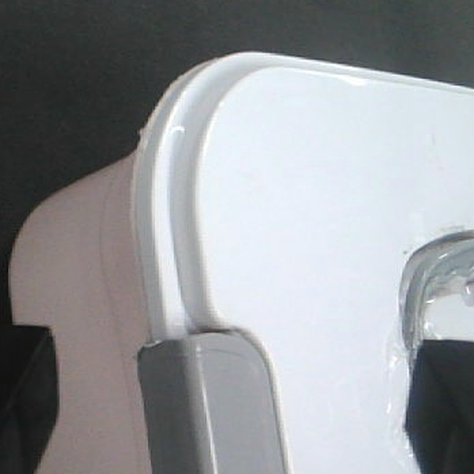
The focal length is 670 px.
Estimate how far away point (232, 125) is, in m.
0.193
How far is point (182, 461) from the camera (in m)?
0.169
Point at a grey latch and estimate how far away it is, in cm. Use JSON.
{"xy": [205, 383], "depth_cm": 17.0}
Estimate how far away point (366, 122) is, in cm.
23.6
